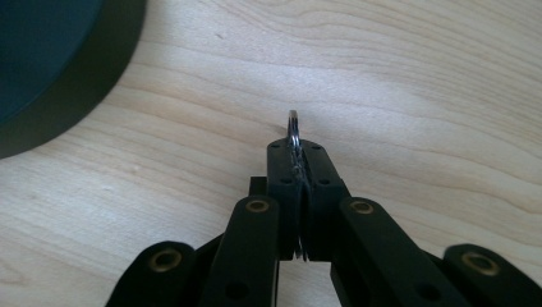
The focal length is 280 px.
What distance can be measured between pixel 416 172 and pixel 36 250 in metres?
0.17

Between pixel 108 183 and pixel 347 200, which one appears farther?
pixel 108 183

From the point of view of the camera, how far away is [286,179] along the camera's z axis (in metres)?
0.08

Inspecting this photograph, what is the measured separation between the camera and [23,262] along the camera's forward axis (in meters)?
0.11

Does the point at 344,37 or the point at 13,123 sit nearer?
the point at 13,123

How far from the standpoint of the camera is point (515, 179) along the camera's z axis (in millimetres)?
135

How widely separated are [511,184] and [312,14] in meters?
0.13

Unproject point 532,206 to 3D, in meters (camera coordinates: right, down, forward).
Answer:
(0.129, 0.026, 0.136)

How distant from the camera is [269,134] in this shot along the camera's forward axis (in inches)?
4.85

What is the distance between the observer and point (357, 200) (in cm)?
7.6

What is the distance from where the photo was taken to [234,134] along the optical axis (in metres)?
0.12

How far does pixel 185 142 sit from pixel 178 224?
0.115 feet

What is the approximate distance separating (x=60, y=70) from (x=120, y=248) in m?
0.07

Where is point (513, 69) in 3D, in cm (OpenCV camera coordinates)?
(12.1, -4.2, 13.7)

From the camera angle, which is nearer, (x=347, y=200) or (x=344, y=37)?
(x=347, y=200)

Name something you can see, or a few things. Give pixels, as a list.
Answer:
- thin metal ring (293, 124)

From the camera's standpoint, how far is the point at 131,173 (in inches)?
4.59

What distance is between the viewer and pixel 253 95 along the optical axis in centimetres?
12.3
